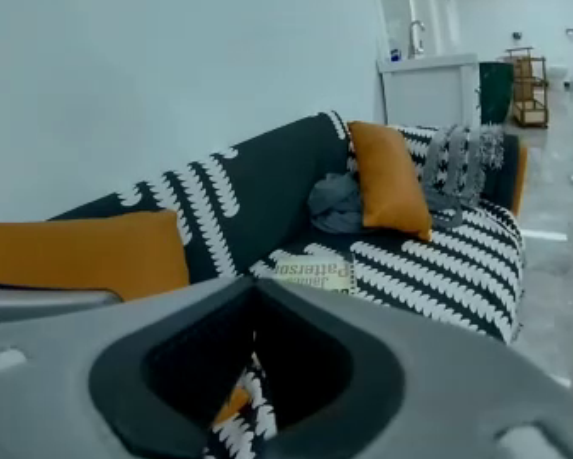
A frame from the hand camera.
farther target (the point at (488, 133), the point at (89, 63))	point at (488, 133)
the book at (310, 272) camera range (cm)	54.2
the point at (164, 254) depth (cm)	40.6
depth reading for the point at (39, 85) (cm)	29.9
